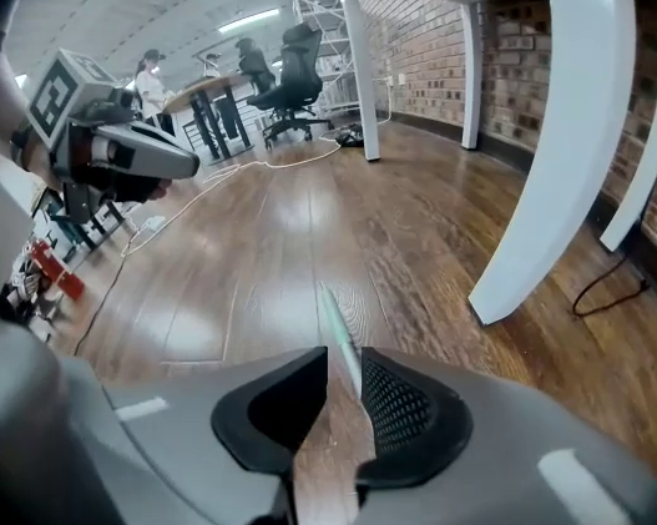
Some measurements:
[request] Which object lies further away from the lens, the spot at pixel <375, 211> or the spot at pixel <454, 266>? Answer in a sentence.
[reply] That's the spot at pixel <375, 211>.
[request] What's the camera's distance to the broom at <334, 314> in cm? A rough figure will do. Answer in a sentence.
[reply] It's roughly 29 cm from the lens.
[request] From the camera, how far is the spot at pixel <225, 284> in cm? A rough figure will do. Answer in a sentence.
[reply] I'd estimate 39 cm.
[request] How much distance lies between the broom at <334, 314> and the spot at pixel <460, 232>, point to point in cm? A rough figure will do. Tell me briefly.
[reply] About 32 cm apart.
